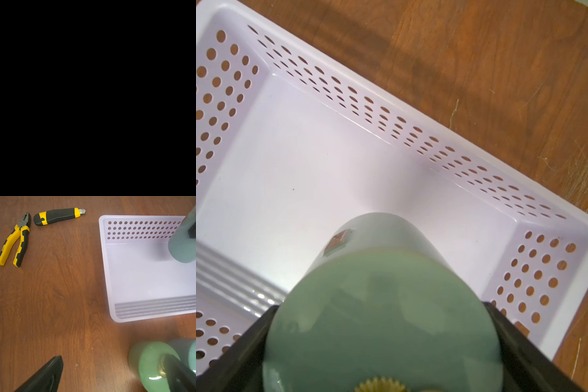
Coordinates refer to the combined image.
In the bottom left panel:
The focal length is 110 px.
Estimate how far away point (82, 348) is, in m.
0.257
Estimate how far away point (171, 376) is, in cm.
8.4
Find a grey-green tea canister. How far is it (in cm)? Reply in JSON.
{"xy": [183, 247], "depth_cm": 23.0}
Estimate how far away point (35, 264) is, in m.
0.306
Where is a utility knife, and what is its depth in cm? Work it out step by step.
Position in the image: (58, 216)
Opposite edges: (33, 221), (82, 209)
Size in the image = √((82 − 33)² + (221 − 209)²) = 50 px
Actual size ≈ 15.5 cm
Distance from the camera = focal length × actual size / size in the image = 110 × 15.5 / 50 = 34.1 cm
